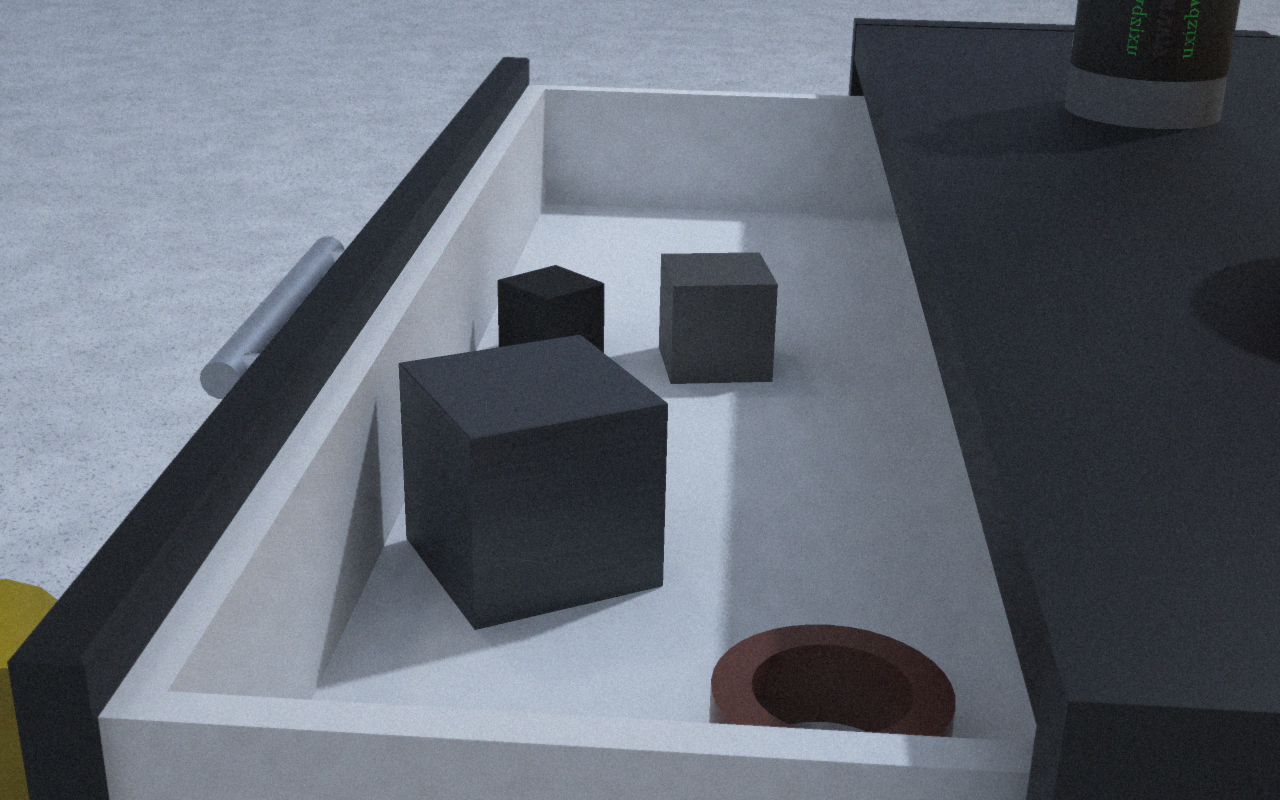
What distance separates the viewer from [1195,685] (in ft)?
0.665

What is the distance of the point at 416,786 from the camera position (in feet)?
0.793

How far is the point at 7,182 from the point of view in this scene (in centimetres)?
198.8

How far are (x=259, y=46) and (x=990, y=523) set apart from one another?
2786mm

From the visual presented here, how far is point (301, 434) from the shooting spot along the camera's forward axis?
0.339 m

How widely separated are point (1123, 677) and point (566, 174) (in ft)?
1.670

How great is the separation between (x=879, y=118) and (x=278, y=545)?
0.299 meters

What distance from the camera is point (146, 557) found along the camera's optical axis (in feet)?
0.867

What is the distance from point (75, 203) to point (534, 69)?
39.83 inches

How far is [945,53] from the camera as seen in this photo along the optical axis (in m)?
0.612

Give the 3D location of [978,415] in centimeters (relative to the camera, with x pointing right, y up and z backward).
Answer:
(6.2, -0.3, -28.6)

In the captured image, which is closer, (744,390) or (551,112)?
(744,390)

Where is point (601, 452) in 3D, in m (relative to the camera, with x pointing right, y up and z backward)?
(-0.009, -0.012, -0.360)

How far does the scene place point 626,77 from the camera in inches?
105.09

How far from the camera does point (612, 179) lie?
685mm

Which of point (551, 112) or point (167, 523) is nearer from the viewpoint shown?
point (167, 523)

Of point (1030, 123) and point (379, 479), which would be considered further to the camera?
point (1030, 123)
